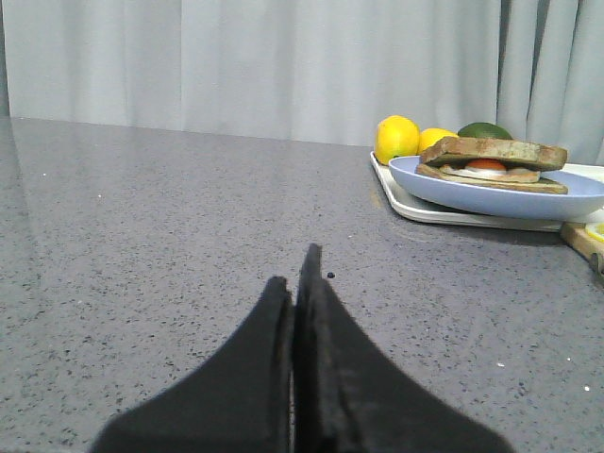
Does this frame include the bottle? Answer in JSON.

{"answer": false}

What is the depth value of the point at (476, 286)? Answer in cm. Answer in JSON.

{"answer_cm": 34.3}

